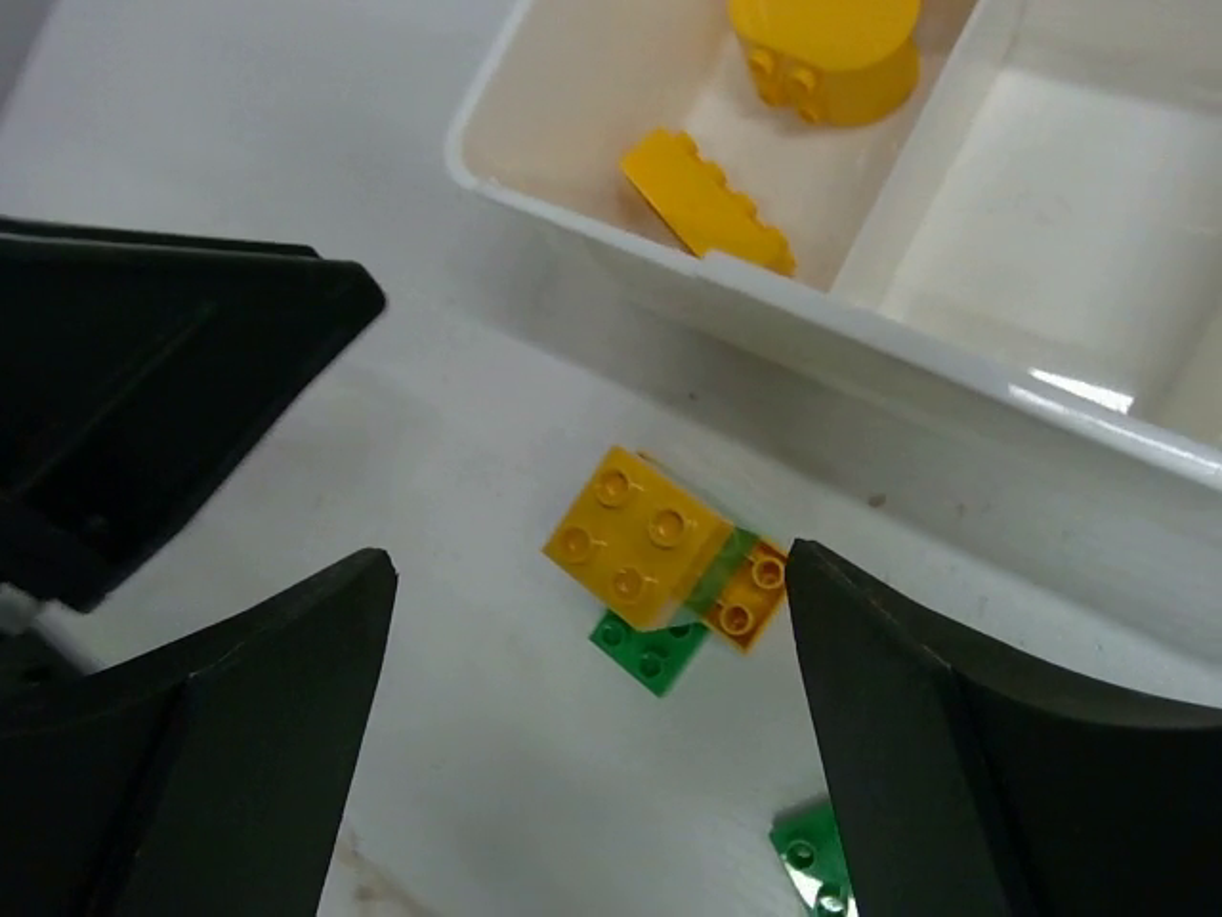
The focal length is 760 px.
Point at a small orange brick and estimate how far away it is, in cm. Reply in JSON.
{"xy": [745, 591], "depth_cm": 21.8}
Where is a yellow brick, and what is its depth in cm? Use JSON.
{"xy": [634, 537], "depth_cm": 17.1}
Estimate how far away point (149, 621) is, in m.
0.333
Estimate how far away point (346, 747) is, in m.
0.124
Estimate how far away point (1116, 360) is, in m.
0.215
